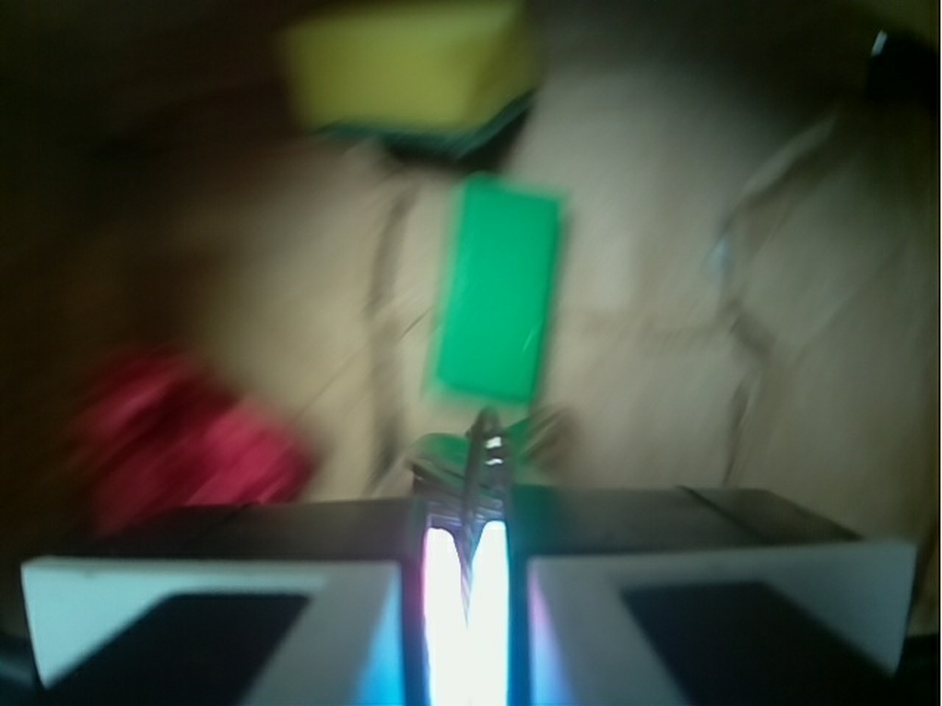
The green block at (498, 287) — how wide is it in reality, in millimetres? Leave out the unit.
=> 30
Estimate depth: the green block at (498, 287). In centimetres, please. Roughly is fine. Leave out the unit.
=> 13
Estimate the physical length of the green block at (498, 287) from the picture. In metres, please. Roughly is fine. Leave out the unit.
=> 0.06
